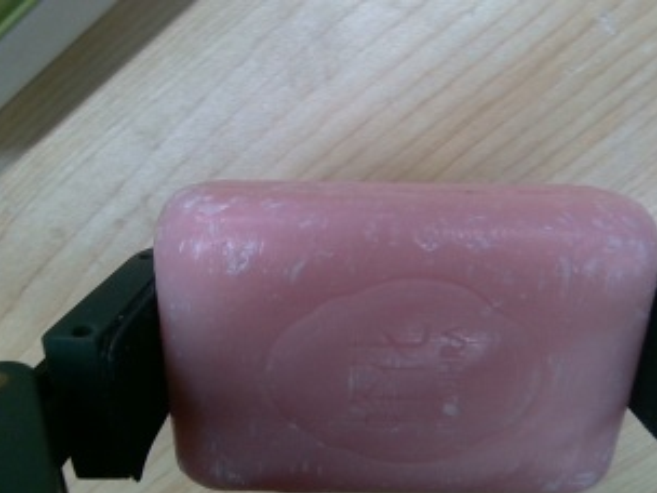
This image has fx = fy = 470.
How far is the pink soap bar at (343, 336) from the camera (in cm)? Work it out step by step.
Real span ~ 7.6 cm
Edges: (163, 334), (641, 341)
Span in the image = sqrt((641 - 163)**2 + (341 - 334)**2) = 478 px
Distance from the camera = focal length * real span / span in the image = 470 * 7.6 / 478 = 7.5 cm
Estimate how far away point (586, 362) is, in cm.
7.3
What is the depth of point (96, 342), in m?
0.065
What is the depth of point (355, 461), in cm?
7.7
